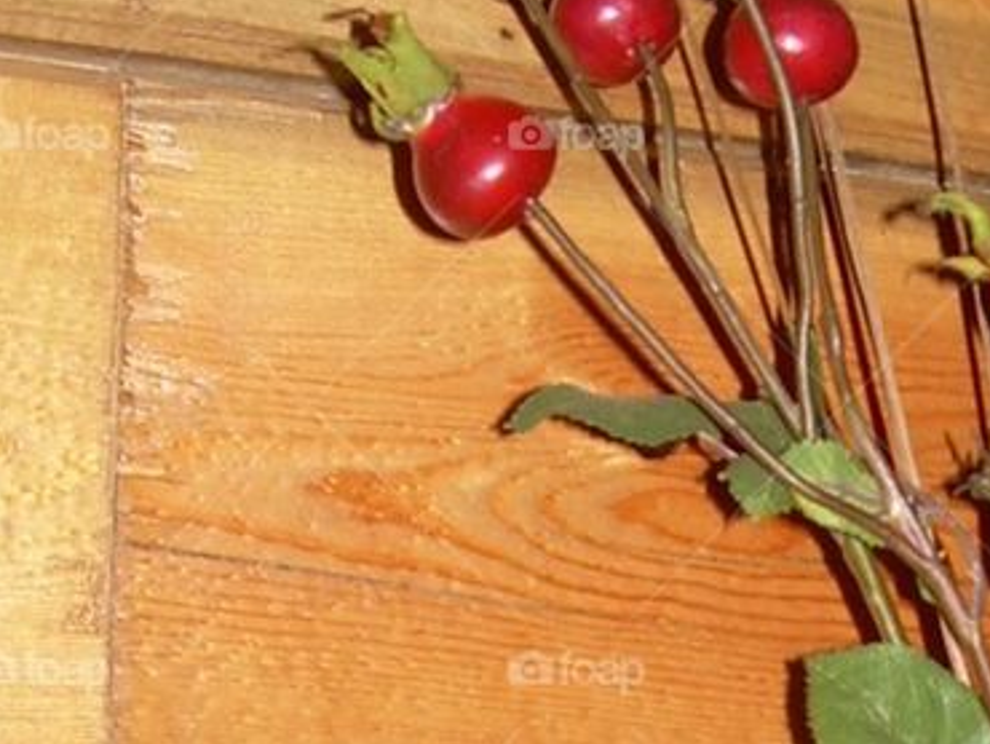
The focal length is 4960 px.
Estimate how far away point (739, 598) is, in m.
1.286
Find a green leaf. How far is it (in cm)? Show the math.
Location: (646, 418)
Edges: (509, 408), (790, 432)
Apparent span = sqrt((790 - 509)**2 + (432 - 408)**2) = 282 px
Physical span ~ 6.4 cm
Depth = focal length * physical span / apparent span = 4960 * 6.4 / 282 = 112.6 cm
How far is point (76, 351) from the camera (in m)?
1.208
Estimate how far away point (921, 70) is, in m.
1.303
